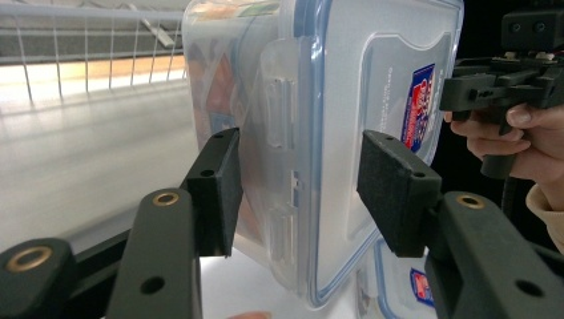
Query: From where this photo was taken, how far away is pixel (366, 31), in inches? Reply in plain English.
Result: The distance between the lens and pixel (366, 31) is 4.5 inches.
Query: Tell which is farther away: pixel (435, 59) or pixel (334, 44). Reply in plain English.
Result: Of the pair pixel (435, 59) and pixel (334, 44), the one farther out is pixel (435, 59).
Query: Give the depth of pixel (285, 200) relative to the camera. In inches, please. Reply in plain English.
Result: The distance between the lens and pixel (285, 200) is 4.5 inches.
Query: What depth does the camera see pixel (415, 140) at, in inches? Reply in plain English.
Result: The z-distance from the camera to pixel (415, 140) is 8.2 inches.
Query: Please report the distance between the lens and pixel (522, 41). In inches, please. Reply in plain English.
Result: Pixel (522, 41) is at a depth of 9.8 inches.
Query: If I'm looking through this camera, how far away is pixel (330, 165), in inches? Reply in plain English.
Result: Judging by eye, pixel (330, 165) is 4.5 inches from the camera.
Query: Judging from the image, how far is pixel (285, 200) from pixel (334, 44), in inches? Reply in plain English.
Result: As the crow flies, pixel (285, 200) to pixel (334, 44) is 2.4 inches.
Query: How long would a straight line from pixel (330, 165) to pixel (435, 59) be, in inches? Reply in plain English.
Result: The vector from pixel (330, 165) to pixel (435, 59) has a length of 5.8 inches.
